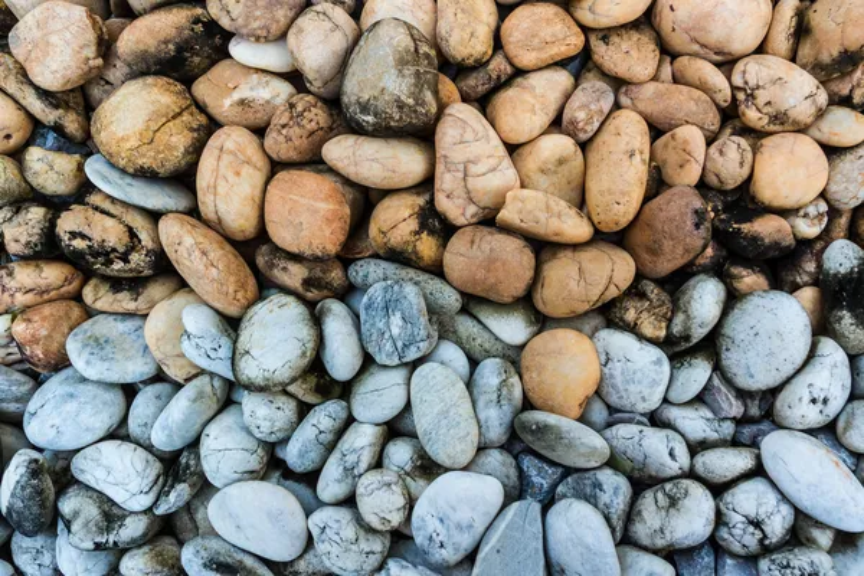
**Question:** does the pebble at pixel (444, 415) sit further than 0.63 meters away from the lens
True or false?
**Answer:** false

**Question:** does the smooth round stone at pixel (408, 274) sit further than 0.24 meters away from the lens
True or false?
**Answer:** true

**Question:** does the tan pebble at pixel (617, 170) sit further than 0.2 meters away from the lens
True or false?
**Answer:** true

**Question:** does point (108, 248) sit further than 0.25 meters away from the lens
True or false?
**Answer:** true

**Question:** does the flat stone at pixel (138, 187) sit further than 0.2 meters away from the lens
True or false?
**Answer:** true

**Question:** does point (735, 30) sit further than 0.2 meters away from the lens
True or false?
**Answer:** true

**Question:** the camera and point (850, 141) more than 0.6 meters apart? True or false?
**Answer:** false

